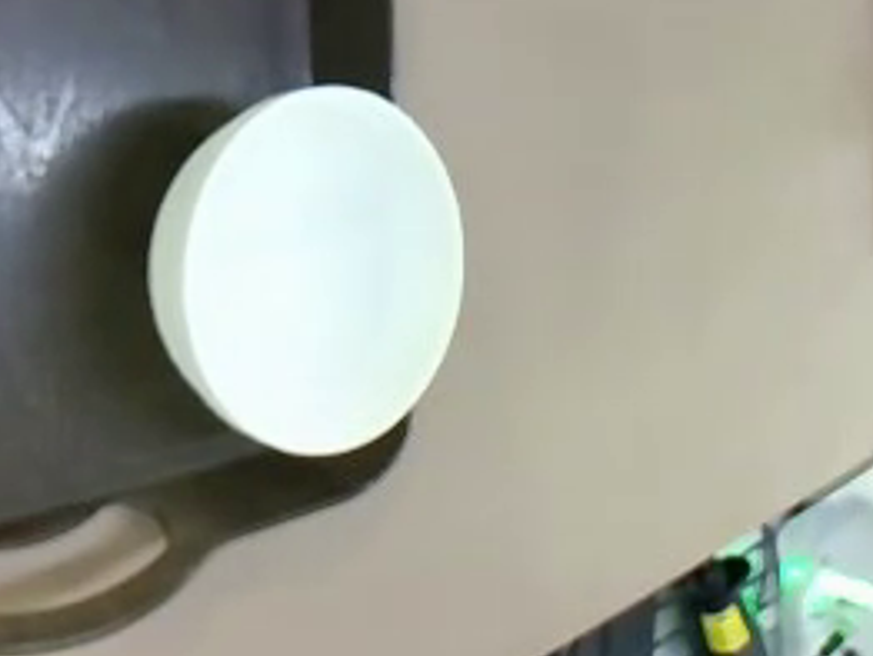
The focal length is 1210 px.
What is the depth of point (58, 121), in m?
0.344
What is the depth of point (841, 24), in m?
0.736
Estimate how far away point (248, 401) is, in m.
0.342
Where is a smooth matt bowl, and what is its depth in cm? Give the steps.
Position in the image: (304, 271)
Edge pixels: (306, 91), (306, 454)
Size in pixels = 454 - 91 = 363 px
Physical size ~ 10.9 cm
Depth = focal length * physical size / size in pixels = 1210 * 10.9 / 363 = 36.3 cm
